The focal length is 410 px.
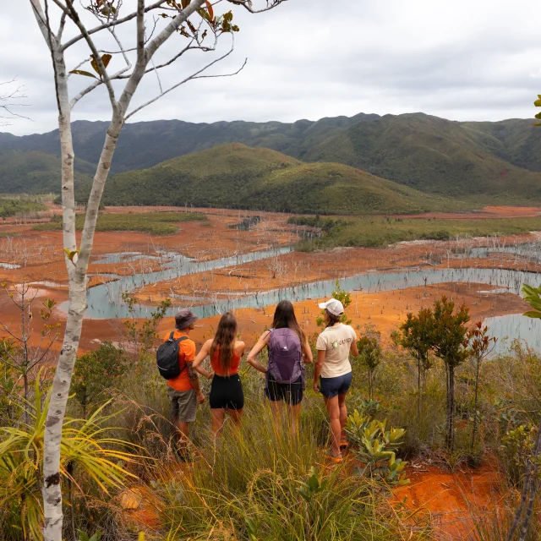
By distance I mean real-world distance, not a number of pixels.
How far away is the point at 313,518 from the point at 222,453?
2.79ft

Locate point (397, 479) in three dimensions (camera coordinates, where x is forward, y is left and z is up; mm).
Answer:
(2801, -872, -1434)

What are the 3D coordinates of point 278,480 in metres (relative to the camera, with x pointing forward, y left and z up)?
(2.53, -0.05, -1.30)

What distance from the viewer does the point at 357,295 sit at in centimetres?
2416

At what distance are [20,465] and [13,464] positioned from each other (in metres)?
0.19

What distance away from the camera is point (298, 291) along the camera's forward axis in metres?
25.8

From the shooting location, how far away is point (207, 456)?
10.00 feet

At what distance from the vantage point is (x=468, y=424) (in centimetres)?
413

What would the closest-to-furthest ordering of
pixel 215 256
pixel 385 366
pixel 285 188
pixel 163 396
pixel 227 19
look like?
pixel 227 19
pixel 163 396
pixel 385 366
pixel 215 256
pixel 285 188

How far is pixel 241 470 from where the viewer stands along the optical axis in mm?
2764

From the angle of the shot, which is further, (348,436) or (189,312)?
(189,312)

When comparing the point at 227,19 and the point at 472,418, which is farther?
the point at 472,418

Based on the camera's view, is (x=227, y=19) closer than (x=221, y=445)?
Yes

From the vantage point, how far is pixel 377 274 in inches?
1181

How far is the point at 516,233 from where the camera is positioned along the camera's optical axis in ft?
145

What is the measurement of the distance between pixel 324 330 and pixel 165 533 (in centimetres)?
214

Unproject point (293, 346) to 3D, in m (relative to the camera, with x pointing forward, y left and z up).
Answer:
(3.77, -0.21, -0.70)

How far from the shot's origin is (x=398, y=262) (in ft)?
109

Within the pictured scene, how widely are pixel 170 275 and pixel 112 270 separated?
483cm

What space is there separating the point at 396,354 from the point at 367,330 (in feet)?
9.11

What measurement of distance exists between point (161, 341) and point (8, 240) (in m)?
33.2

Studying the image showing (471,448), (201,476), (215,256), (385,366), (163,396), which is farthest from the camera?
(215,256)

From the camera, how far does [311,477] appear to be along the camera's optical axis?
7.20 feet
